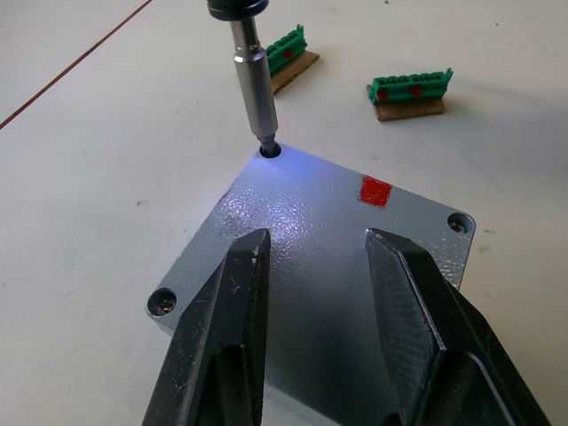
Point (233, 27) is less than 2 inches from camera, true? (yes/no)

No

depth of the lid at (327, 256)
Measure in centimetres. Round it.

10 centimetres

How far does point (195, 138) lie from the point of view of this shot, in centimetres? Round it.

20 centimetres

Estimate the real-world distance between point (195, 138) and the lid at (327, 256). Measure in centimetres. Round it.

13 centimetres

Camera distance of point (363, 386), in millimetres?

84 millimetres

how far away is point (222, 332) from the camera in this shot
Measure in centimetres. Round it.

6 centimetres

